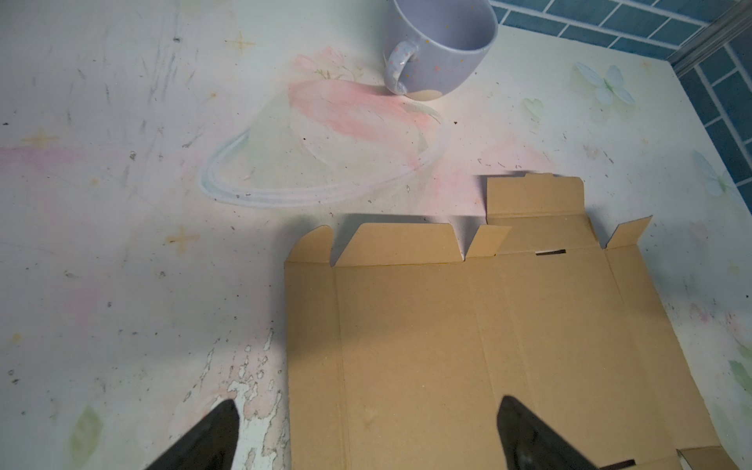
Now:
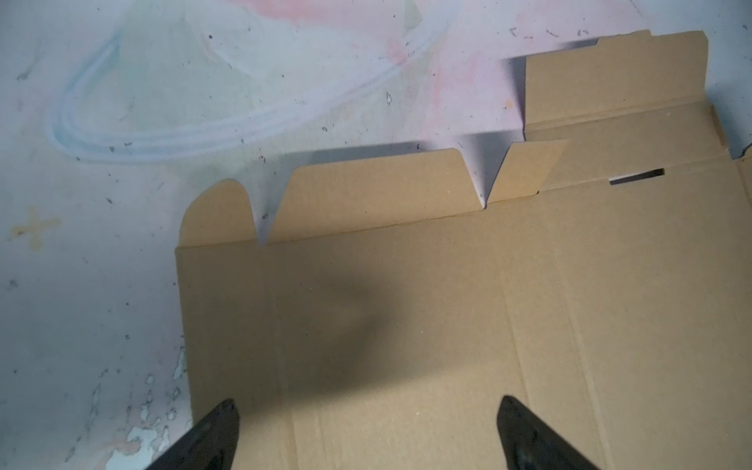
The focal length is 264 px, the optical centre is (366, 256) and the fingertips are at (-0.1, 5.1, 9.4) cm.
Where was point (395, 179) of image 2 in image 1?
[414, 236]
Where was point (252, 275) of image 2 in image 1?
[326, 284]
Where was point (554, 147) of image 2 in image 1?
[503, 229]
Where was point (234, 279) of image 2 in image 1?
[315, 286]
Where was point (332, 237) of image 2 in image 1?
[375, 267]
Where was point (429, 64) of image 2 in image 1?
[432, 172]
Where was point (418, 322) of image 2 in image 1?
[424, 326]
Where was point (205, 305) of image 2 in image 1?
[297, 299]
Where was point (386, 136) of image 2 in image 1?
[406, 210]
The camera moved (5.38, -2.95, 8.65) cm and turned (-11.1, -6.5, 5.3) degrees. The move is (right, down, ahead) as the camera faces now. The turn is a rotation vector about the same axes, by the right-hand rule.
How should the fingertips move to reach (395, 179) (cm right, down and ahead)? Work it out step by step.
In image 1: (414, 236)
Lens distortion: small
With the camera's turn undone = (414, 236) rotated by (11.1, 6.5, -5.3) degrees = (443, 176)
Disparity in x = 443 − 395 = 48 px
Pixels from centre = 443 − 366 = 77 px
Depth = (focal length × move right − pixels from centre × move ahead) / disparity = (264 × 5.38 − 77 × 8.65) / 48 = (1420.32 − 666.05) / 48 = 754.27 / 48 = 15.7 cm
Right of the camera ≈ 1.7 cm
Down from the camera ≈ -4.3 cm
Offset = (right, down, depth) − fingertips = (1.7, -4.3, 15.7) − (-0.1, 5.1, 9.4) = (1.8, -9.4, 6.3) cm
Between the fingers? no
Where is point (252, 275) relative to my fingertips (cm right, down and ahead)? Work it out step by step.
In image 1: (326, 284)
Lens distortion: small
With the camera's turn undone = (326, 284) rotated by (11.1, 6.5, -5.3) degrees = (357, 235)
Disparity in x = 357 − 252 = 105 px
Pixels from centre = 357 − 366 = -9 px
Depth = (focal length × move right − pixels from centre × move ahead) / disparity = (264 × 5.38 − (-9) × 8.65) / 105 = (1420.32 − (-77.85)) / 105 = 1498.17 / 105 = 14.3 cm
Right of the camera = (x − centre x) × depth / focal length = (252 − 366) × 14.3 / 264 = -6.2 cm
Down from the camera = (y − centre y) × depth / focal length = (275 − 256) × 14.3 / 264 = 1.0 cm
Offset = (right, down, depth) − fingertips = (-6.2, 1.0, 14.3) − (-0.1, 5.1, 9.4) = (-6.1, -4.1, 4.9) cm
Between the fingers? no
